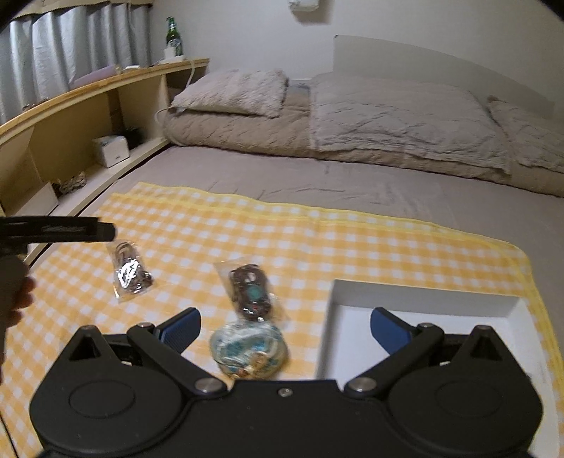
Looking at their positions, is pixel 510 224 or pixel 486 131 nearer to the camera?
pixel 510 224

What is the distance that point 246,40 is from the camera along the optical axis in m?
0.872

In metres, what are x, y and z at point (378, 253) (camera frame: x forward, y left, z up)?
(0.437, -0.156, -0.015)

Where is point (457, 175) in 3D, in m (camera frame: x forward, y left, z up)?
(0.689, -0.535, 0.217)

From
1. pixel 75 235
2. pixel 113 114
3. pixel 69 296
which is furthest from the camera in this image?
pixel 113 114

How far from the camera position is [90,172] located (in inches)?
26.06

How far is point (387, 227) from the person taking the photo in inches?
19.19

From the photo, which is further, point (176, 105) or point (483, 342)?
point (176, 105)

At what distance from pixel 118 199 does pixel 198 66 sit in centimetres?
74.8

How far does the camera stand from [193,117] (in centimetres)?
78.5

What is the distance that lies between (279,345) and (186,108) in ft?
2.741

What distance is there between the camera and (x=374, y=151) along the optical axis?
715 millimetres

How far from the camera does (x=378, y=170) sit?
710 millimetres

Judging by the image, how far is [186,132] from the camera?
0.794 metres

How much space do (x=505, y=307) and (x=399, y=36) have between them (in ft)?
3.424

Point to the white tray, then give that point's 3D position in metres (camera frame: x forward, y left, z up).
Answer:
[423, 299], at (0.323, -0.186, -0.077)

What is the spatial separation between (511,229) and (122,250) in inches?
33.97

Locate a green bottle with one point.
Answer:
[172, 33]

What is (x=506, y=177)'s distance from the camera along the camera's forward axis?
638mm
